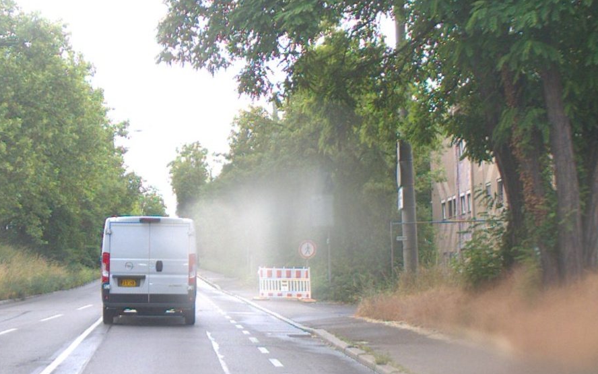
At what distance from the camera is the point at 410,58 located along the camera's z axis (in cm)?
2234

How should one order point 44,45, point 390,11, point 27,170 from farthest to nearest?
point 44,45, point 27,170, point 390,11

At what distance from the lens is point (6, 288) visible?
36.7 metres

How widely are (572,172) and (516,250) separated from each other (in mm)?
3632

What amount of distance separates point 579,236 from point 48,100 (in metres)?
26.3

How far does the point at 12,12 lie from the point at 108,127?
62.7ft

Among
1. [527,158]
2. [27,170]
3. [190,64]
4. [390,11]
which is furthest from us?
[27,170]

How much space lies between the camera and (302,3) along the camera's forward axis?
15.7 meters

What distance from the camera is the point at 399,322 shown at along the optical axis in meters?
21.1

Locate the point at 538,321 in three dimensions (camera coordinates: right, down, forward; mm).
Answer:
(3294, 1782, 15292)

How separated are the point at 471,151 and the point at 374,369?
758 cm

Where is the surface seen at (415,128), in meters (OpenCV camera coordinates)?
(2.61, -1.25, 24.93)

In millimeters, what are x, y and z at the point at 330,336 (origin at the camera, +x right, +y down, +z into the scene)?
(550, 2488, 19004)

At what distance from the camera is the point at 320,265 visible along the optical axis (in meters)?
41.2

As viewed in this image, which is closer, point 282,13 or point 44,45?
point 282,13

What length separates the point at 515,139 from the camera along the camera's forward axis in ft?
56.7

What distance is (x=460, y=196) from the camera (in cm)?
6210

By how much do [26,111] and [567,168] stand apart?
2677cm

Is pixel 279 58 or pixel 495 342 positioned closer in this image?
pixel 495 342

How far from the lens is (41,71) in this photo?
3937cm

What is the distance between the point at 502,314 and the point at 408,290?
9.32 meters

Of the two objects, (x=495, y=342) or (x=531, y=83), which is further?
(x=531, y=83)

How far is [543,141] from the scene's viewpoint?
57.2ft
